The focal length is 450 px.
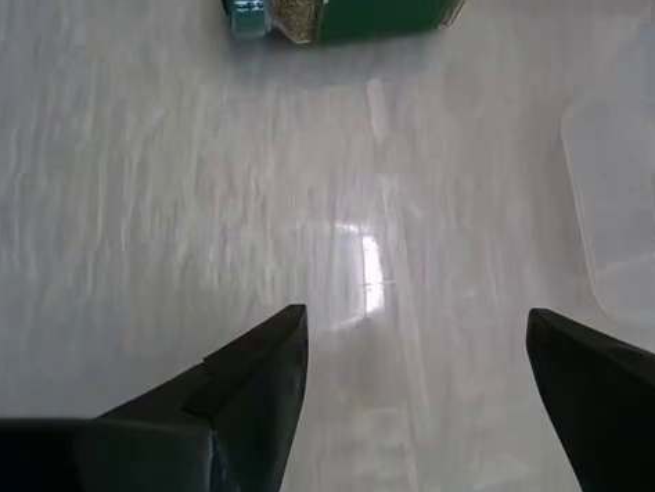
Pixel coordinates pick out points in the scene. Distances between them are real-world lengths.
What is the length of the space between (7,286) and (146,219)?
0.055 meters

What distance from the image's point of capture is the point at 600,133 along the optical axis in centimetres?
23.3

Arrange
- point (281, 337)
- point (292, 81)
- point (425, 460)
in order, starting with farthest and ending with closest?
point (292, 81)
point (425, 460)
point (281, 337)

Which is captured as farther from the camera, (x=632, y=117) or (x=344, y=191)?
(x=632, y=117)

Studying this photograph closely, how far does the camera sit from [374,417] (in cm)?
18.9

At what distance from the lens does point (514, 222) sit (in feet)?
0.712

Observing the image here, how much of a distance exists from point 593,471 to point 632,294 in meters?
0.178

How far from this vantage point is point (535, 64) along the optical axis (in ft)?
0.787

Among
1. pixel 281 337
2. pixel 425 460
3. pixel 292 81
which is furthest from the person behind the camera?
pixel 292 81

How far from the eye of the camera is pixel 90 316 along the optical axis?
0.185 meters

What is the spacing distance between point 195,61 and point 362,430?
0.181m

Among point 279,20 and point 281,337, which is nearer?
point 281,337

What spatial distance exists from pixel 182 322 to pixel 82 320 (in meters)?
0.037

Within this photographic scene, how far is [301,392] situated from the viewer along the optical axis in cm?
9.9

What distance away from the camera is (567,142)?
228 mm

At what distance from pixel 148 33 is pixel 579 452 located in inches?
9.07

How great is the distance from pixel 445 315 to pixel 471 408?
0.140 ft

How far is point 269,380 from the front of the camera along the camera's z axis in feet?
0.254

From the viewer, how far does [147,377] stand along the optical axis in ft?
0.601

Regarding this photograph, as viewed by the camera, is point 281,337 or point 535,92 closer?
point 281,337

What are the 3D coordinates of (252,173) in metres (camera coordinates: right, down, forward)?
(-0.033, -0.032, 0.206)

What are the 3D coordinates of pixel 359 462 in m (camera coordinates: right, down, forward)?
(0.014, 0.090, 0.185)

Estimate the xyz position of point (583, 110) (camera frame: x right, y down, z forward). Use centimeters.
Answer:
(14.3, -7.6, 23.6)
